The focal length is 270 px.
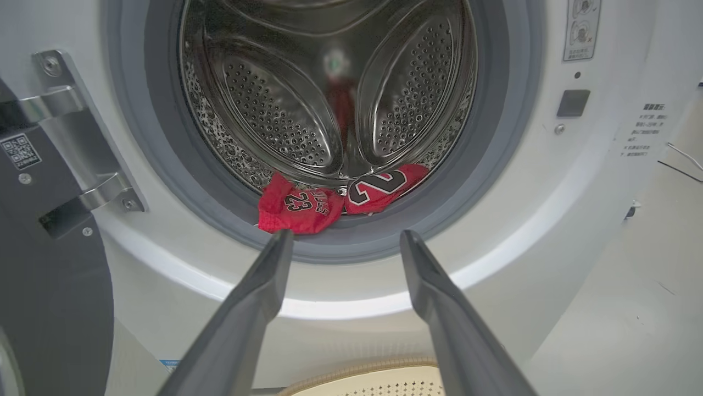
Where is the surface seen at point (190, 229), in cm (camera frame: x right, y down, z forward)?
(-15.6, 1.6, 26.1)

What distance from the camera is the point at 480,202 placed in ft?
0.818

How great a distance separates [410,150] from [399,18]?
0.245 metres

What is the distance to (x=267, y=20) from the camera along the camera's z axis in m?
0.434

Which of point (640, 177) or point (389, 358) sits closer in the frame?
point (640, 177)

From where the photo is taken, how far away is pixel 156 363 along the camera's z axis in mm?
382

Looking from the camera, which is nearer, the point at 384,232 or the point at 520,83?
the point at 520,83

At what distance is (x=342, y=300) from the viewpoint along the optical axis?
31.2 centimetres

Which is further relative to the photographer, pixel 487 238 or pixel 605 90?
pixel 487 238

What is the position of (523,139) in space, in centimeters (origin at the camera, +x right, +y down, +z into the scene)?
(14.1, -5.9, 21.6)

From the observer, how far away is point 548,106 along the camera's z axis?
0.201 meters

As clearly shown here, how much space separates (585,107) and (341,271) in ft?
0.853

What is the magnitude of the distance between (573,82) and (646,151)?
0.089 metres

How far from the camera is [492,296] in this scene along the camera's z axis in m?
0.306

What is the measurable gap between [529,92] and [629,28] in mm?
72

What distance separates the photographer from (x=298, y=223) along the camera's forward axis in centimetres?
28.9

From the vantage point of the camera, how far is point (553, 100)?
0.649 feet
